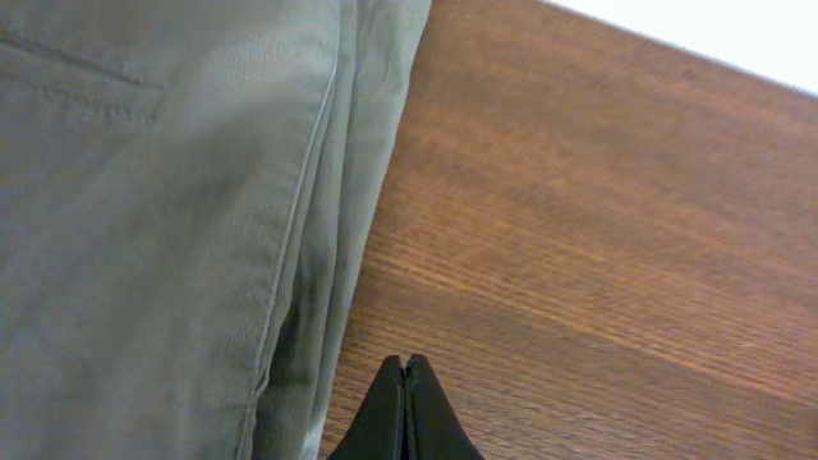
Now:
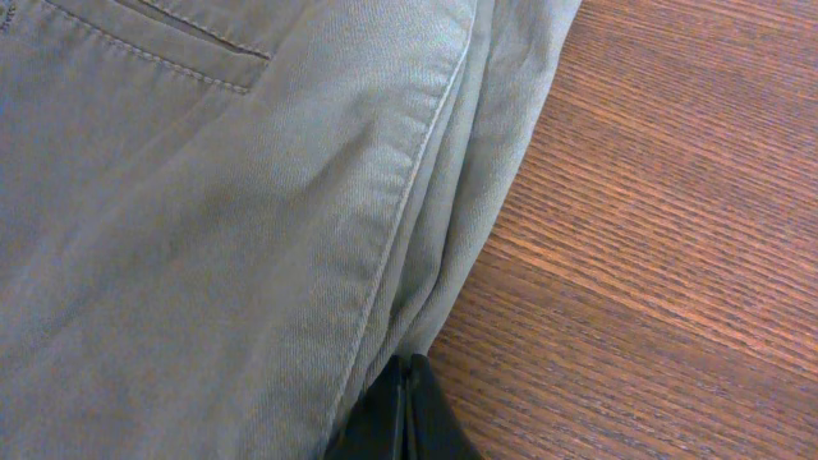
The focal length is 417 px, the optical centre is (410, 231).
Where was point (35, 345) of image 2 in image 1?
out of view
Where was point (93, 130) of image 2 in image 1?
out of view
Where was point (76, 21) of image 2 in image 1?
out of view
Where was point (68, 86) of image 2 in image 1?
out of view
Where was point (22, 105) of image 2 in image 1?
out of view
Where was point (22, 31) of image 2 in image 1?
out of view
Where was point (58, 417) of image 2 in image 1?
out of view
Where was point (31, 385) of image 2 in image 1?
out of view
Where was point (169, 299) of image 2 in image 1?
out of view
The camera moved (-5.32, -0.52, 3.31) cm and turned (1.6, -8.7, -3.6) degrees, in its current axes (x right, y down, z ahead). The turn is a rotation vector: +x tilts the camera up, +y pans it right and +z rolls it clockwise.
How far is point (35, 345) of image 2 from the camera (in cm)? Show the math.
Match in image 1: out of view, so can't triangulate
Depth ≈ 11.7 cm
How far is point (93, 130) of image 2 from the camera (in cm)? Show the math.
Match in image 1: out of view, so can't triangulate
Depth ≈ 14.3 cm
